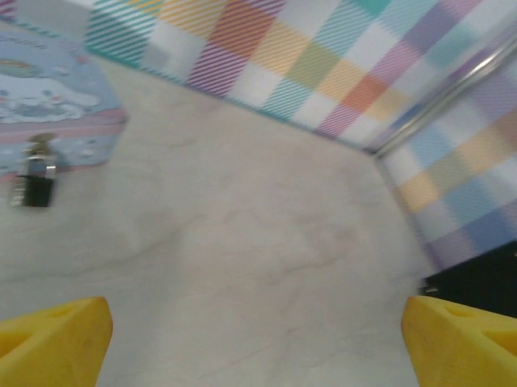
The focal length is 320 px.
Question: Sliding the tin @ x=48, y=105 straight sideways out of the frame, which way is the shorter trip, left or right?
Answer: Left

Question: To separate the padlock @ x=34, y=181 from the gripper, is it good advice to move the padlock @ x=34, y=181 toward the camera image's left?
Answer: Yes

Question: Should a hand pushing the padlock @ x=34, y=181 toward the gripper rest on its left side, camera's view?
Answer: Yes

